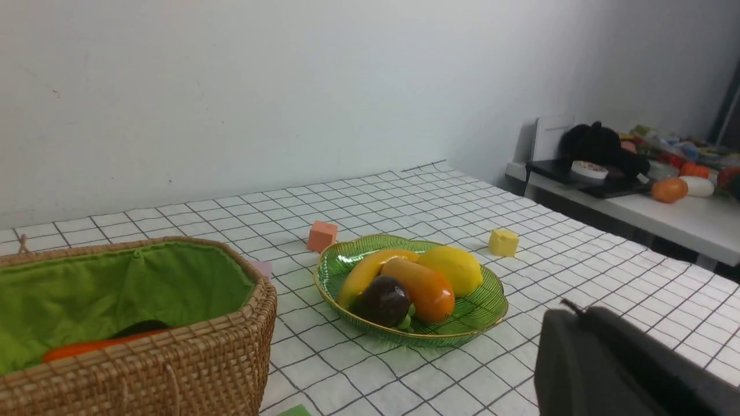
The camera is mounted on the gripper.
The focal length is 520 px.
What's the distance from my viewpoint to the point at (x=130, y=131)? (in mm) 805 mm
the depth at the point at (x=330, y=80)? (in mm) 1030 mm
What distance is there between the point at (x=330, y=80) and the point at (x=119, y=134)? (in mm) 408 mm
